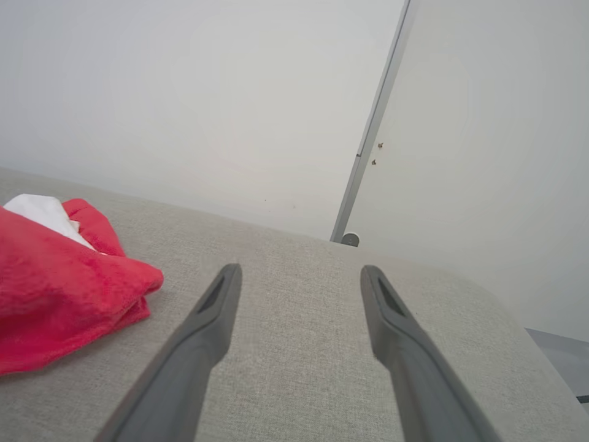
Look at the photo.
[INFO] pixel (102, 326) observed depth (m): 0.201
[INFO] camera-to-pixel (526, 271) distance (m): 0.754
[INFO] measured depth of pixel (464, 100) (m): 0.591
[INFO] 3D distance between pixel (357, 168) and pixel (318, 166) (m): 0.088
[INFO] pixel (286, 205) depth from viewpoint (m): 0.673
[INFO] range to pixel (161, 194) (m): 0.676
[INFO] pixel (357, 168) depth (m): 0.648
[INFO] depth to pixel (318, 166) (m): 0.628
